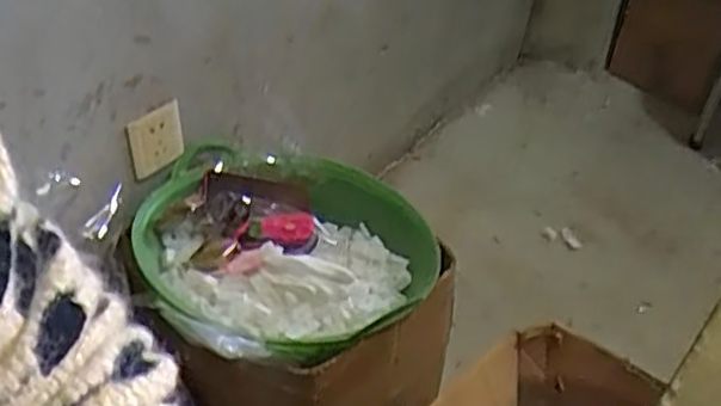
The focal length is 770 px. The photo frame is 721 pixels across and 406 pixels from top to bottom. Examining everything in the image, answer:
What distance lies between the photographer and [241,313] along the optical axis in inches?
35.99

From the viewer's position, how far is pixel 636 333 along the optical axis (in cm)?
141.2

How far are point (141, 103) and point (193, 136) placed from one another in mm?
85

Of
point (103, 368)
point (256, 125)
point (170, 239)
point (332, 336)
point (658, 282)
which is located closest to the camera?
point (103, 368)

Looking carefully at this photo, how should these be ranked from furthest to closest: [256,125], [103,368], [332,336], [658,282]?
[658,282] → [256,125] → [332,336] → [103,368]

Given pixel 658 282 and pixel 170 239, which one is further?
pixel 658 282

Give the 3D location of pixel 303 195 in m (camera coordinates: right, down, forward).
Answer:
(-0.084, -0.011, 1.131)

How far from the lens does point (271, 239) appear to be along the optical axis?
1014 mm

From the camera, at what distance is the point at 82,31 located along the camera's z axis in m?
0.910

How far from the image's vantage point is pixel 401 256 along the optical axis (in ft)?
3.492

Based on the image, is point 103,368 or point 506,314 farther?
point 506,314

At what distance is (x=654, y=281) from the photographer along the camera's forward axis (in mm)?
1384

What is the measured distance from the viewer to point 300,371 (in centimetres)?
84.4

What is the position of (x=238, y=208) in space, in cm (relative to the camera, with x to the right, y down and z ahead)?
(-16.6, 0.7, 104.0)

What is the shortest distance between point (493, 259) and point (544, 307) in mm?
132

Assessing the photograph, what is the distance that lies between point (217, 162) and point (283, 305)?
0.802 feet

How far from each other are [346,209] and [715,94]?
103.5 centimetres

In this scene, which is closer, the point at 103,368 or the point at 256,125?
the point at 103,368

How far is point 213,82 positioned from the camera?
991 millimetres

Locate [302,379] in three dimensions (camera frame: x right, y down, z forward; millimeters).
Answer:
(-64, 195, 848)

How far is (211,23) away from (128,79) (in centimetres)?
12.4

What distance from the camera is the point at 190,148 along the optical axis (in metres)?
1.059

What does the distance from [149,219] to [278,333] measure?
291mm
